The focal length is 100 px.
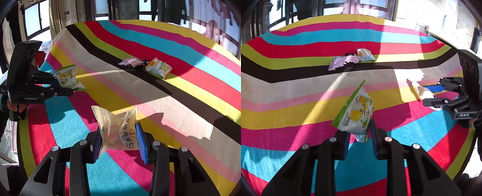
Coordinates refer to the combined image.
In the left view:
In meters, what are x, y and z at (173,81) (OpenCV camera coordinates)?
(0.141, -0.045, 0.224)

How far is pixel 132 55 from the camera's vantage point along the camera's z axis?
32.3 cm

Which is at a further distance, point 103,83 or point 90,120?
point 103,83

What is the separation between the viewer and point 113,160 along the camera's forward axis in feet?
0.35

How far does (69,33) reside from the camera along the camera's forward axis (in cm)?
30.9

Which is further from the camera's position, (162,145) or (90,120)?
(90,120)

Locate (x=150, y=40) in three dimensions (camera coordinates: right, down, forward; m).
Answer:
(0.115, -0.219, 0.304)

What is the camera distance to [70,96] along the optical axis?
18.3 cm

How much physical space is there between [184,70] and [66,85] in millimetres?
312

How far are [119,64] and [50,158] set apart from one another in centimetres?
29.8

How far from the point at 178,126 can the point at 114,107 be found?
122 millimetres

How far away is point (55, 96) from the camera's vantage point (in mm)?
203

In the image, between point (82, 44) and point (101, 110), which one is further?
point (82, 44)

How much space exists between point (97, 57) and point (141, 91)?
0.815 feet

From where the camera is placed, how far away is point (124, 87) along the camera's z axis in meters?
0.21

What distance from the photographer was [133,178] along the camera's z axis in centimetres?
8.7

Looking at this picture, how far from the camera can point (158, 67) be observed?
0.777 feet
